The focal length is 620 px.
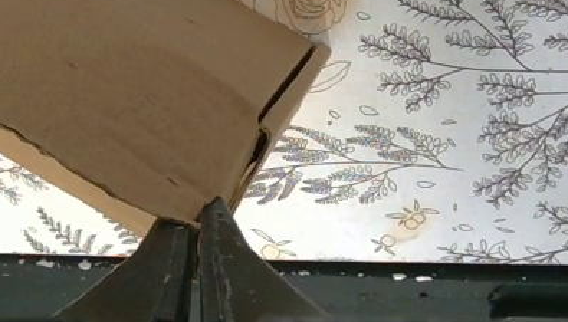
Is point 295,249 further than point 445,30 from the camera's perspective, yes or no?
Yes

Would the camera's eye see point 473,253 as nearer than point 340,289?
Yes

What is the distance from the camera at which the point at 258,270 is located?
9.8cm

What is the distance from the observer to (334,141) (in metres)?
0.25

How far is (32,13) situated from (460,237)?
0.19 m

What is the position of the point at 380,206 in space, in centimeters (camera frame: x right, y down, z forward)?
(3.8, 1.8, 26.2)

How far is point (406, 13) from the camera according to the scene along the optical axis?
22.7 cm

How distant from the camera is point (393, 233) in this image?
26.6 centimetres

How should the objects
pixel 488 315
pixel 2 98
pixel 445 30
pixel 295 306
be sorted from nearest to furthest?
pixel 295 306 → pixel 2 98 → pixel 445 30 → pixel 488 315

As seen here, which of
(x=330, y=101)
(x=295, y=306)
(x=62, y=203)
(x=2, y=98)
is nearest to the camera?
(x=295, y=306)

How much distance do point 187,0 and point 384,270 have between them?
0.14 metres

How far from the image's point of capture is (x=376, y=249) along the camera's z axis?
10.67 inches

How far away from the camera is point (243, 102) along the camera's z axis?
0.16 metres

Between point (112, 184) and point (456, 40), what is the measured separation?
5.78 inches

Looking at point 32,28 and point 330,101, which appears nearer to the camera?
point 32,28

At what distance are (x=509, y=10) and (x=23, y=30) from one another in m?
0.16

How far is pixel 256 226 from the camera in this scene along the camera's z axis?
0.920ft

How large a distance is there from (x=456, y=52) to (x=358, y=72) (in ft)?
0.11

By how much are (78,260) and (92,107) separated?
20.3 cm

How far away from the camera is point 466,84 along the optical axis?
0.23m

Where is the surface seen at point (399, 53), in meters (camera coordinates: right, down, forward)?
(0.041, -0.039, 0.233)

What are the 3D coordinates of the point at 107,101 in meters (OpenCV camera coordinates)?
(-0.041, -0.014, 0.138)

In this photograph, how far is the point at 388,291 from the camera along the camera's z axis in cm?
27.7
